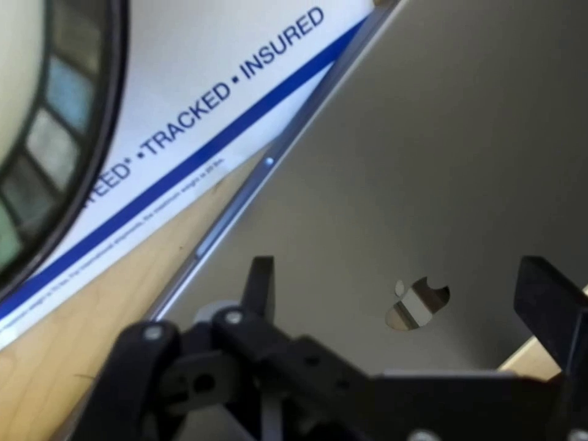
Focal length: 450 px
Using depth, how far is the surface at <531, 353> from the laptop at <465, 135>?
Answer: Roughly 0.213 m.
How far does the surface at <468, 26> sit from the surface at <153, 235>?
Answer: Roughly 0.151 m.
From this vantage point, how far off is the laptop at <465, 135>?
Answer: Roughly 0.200 m.
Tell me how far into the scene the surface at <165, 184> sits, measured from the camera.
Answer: Roughly 0.178 m.
